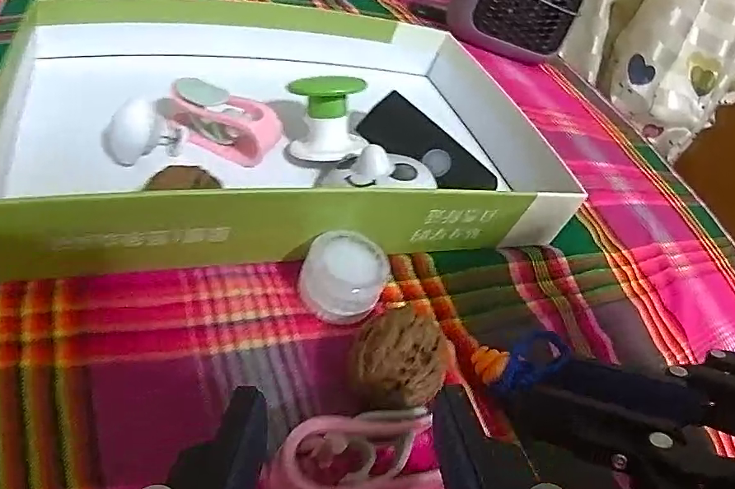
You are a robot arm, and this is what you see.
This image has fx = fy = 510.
Input: Looking at the brown wrinkled walnut at (400, 349), how wide is it in centimetres? Answer in a sentence.
Output: The brown wrinkled walnut at (400, 349) measures 2.9 centimeters across.
